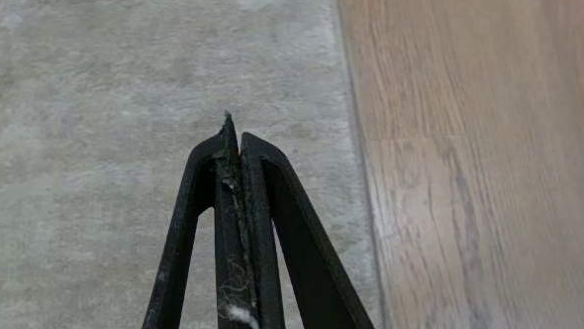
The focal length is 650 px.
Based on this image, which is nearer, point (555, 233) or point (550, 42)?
point (555, 233)

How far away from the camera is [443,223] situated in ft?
2.546

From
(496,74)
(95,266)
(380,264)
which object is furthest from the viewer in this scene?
(496,74)

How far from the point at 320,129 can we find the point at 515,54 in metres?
0.276

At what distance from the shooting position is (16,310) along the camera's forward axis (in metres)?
0.668

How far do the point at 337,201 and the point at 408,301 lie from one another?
13.5cm

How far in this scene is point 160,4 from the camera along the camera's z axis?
0.841 meters

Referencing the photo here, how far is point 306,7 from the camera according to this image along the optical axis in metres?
0.864

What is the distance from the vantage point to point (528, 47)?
0.885 m

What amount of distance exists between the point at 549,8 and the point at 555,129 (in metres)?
0.177

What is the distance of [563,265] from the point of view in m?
0.774

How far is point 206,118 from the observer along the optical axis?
2.536 ft

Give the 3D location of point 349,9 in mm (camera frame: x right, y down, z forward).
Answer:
(71, -202, 877)

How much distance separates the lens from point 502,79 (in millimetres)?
861

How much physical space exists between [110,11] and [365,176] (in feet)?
1.287

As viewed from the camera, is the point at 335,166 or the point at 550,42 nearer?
the point at 335,166

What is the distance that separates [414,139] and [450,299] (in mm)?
195

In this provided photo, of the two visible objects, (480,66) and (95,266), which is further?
(480,66)

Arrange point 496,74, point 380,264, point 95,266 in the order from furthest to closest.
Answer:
point 496,74 > point 380,264 > point 95,266

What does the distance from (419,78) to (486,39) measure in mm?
109

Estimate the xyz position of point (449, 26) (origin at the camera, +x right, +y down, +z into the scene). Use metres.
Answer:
(0.197, -0.177, 0.884)

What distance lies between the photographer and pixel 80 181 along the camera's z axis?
73.4cm

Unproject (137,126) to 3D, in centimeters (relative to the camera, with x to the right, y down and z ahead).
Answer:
(-19.1, -4.6, 76.9)
